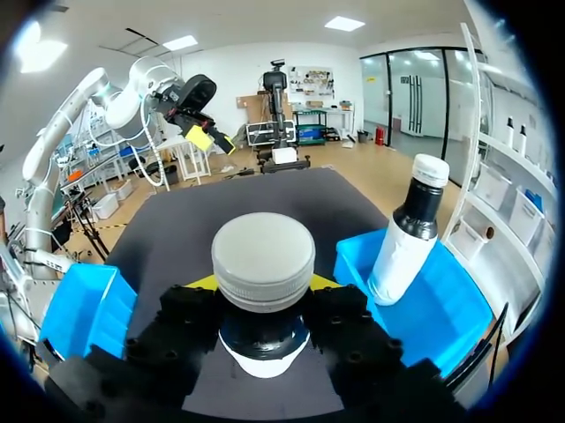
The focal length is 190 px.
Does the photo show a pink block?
No.
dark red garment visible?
No.
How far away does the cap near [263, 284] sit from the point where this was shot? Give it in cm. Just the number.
6.3
